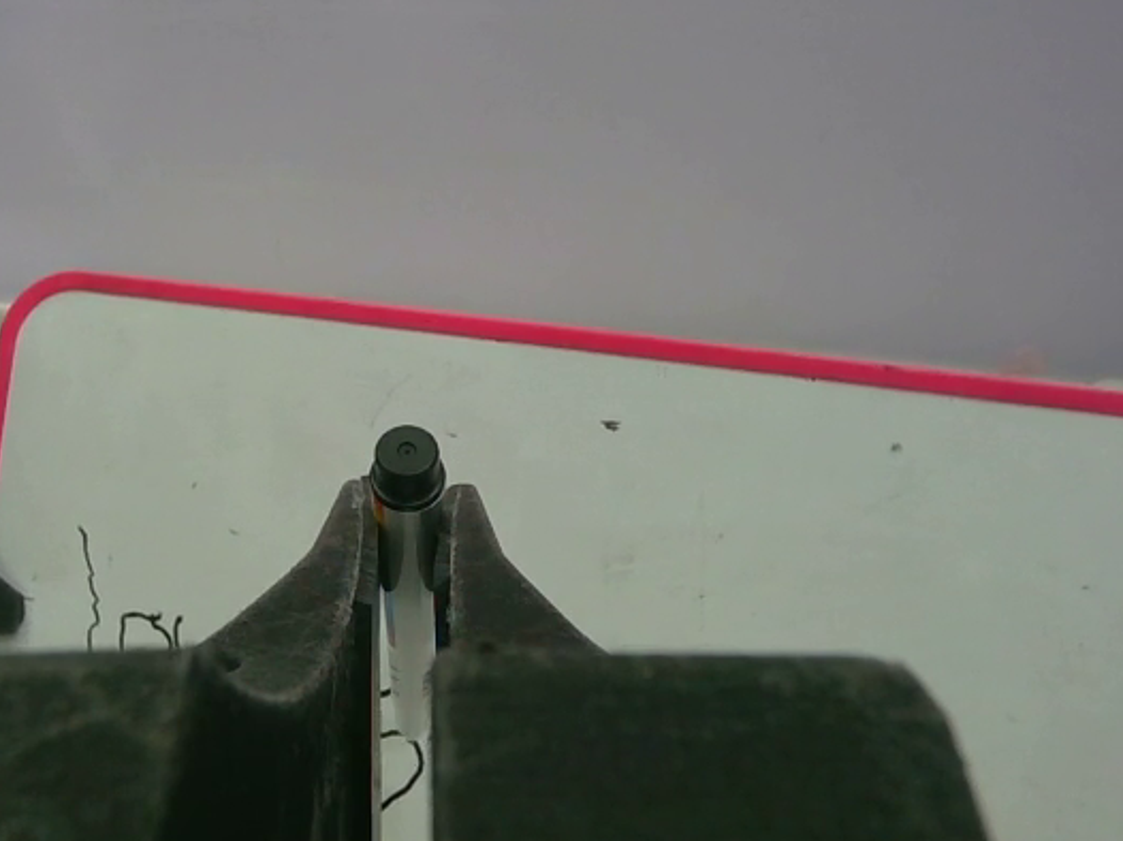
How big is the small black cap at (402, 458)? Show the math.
Physical span ≈ 1.2 cm
Edge pixels: (395, 428), (415, 508)
Span in the image = sqrt((415 - 395)^2 + (508 - 428)^2) = 82 px
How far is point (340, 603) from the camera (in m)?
0.091
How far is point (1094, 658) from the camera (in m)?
0.196
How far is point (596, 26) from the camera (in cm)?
51.5
